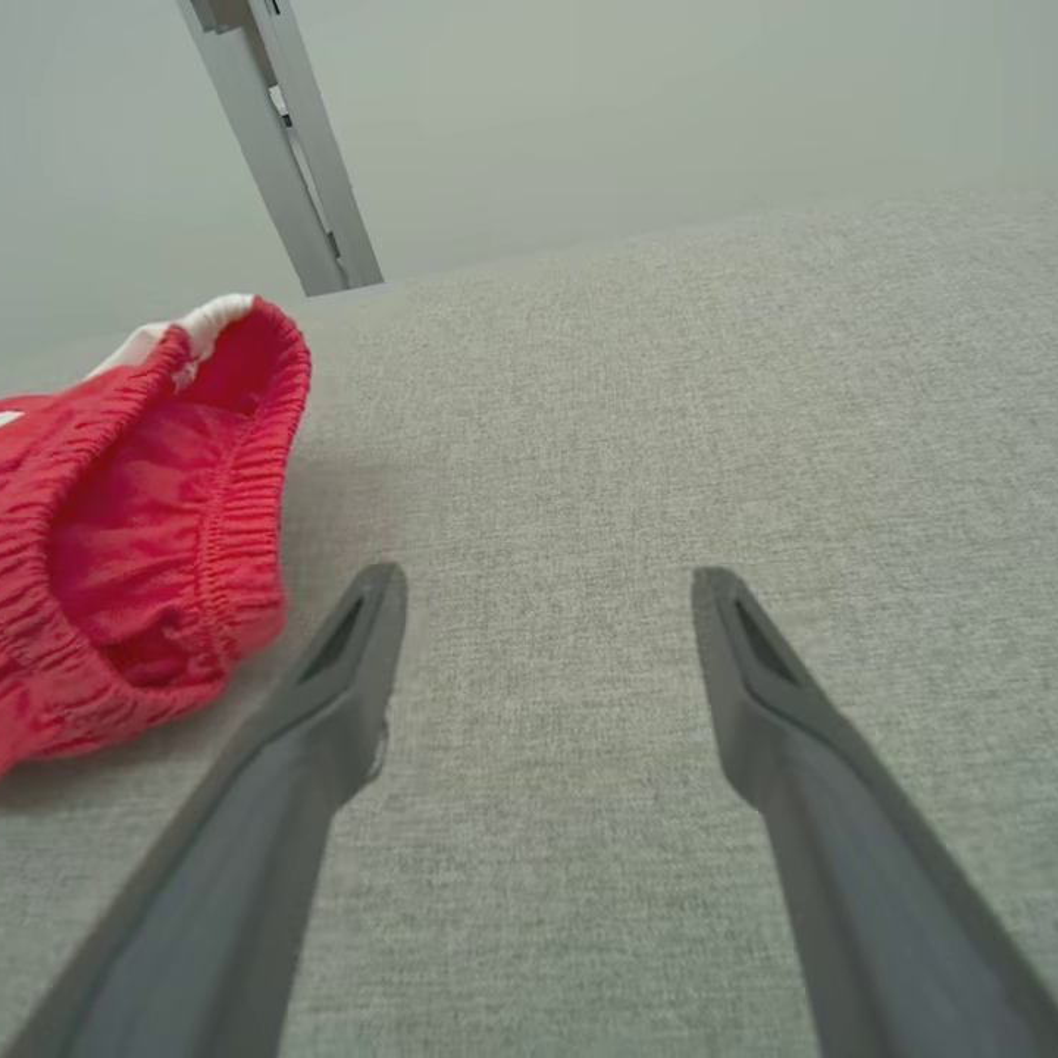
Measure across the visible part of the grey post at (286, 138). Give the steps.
True size ~ 7.8 cm
Endpoints: (244, 155), (329, 122)
Apparent size = sqrt((329 - 244)**2 + (155 - 122)**2) = 91 px
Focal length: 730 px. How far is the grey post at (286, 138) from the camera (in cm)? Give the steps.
Depth = focal length * true size / apparent size = 730 * 7.8 / 91 = 62.6 cm
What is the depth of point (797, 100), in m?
0.564
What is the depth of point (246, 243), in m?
0.645
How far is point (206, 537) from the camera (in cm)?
16.3
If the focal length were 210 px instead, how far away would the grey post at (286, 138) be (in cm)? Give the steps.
Depth = focal length * true size / apparent size = 210 * 7.8 / 91 = 18.0 cm
